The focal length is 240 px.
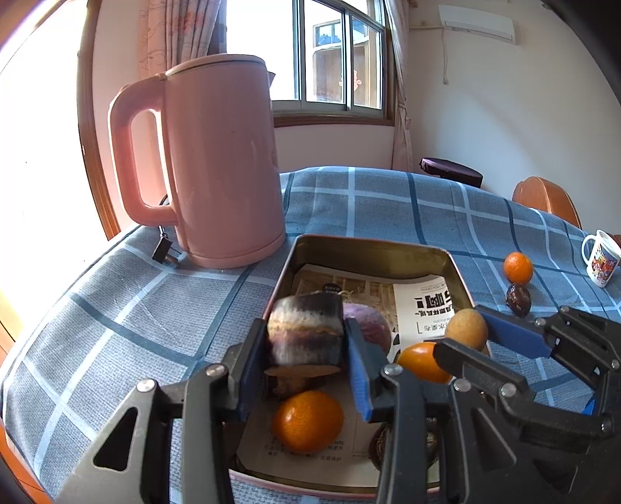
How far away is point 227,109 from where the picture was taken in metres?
0.179

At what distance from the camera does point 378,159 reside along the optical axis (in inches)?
76.24

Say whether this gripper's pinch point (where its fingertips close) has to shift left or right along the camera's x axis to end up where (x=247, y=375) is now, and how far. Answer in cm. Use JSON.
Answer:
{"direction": "left", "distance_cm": 2.0}

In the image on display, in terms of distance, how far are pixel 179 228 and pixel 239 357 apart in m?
0.210

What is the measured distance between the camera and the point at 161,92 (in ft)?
0.494

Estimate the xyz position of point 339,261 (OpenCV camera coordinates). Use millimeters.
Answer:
(35, -3, 234)

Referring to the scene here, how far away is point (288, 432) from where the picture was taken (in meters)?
0.097

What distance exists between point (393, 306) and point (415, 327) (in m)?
0.030

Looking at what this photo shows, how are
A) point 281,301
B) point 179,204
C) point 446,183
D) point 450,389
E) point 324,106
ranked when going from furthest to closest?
point 324,106 → point 446,183 → point 179,204 → point 281,301 → point 450,389

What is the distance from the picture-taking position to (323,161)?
143.5 cm

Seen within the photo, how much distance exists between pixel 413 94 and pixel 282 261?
2.635 metres

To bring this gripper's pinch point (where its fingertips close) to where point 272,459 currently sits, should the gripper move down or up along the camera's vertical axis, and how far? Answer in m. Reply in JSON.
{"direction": "down", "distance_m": 0.078}

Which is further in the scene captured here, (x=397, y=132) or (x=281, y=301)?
(x=397, y=132)

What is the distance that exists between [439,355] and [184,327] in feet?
0.639

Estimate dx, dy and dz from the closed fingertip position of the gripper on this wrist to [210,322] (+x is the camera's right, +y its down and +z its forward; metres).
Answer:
(-0.081, 0.016, 0.063)

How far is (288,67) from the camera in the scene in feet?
3.360

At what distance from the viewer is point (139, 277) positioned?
231 mm

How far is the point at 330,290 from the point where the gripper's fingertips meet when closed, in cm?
9.8

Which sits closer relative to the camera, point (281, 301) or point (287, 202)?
point (281, 301)

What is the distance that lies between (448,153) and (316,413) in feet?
8.770

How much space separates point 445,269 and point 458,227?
6.99 inches

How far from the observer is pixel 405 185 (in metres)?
0.354

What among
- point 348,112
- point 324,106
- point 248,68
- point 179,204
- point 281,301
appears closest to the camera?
point 281,301

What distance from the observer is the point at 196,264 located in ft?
0.867

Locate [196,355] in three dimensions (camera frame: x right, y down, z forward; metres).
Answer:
(-0.085, 0.071, 0.165)

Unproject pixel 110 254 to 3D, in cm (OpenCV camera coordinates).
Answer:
(-25.3, -1.4, 23.4)

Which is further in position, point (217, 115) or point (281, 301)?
point (217, 115)
